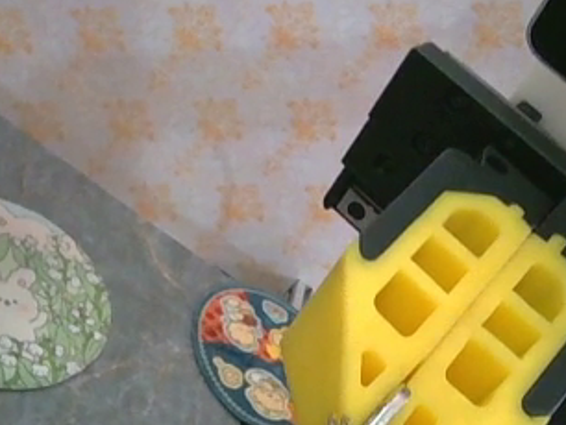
what depth is point (15, 416) at
(Unit: cm)
=> Looks like 48.7 centimetres.
point (184, 303) or point (295, 254) nearer to camera
=> Point (184, 303) is closest.
For this image, determine the depth of point (287, 255). (Unit: cm)
=> Point (287, 255) sits about 80.1 centimetres away.
Tell me how far into the scene point (73, 346) sits, measured from the camera. (Unit: cm)
=> Depth: 55.3 centimetres.
What's the z-distance of point (4, 174) from the camera in cm?
=> The depth is 63.8 centimetres.
Distance from point (73, 346) to point (287, 255) in cm?
=> That's roughly 30.1 centimetres.
How far away does point (13, 19) sit from the point where this was shot in cm?
=> Approximately 71.8 centimetres.
How far is point (4, 174) located from point (15, 416) in cm?
=> Looks like 23.3 centimetres.
